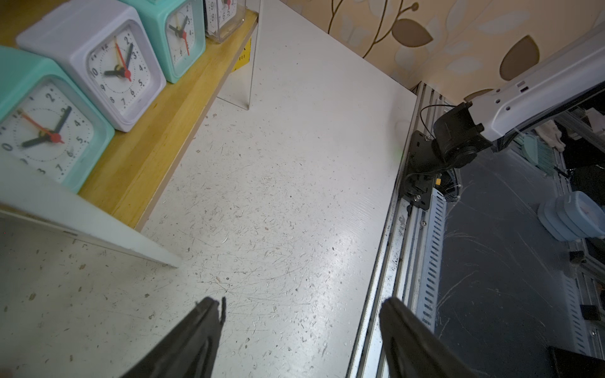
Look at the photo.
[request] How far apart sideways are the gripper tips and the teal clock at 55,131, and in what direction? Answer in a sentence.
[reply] Relative to the jaws, the side-to-side position of the teal clock at 55,131 is 14.6cm to the left.
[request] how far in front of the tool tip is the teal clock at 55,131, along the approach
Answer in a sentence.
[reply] For the fingertips to be even with the teal clock at 55,131, the arm must advance 6.4cm.
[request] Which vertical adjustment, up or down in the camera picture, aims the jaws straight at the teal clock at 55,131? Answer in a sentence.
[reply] To aim directly at the teal clock at 55,131, the end effector must shift, in its own camera frame, up.
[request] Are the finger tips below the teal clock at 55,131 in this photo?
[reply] Yes.
